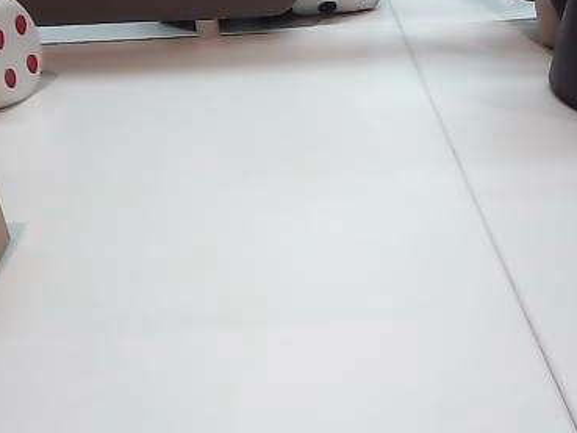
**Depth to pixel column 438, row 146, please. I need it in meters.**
Roughly 0.51 m from the viewpoint.

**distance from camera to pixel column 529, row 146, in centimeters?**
50 cm, roughly.

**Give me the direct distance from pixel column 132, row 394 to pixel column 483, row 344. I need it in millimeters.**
~160 mm

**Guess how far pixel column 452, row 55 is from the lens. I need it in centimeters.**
It's roughly 67 cm from the lens.

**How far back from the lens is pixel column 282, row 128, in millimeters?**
545 mm.

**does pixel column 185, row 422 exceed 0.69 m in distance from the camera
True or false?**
False.

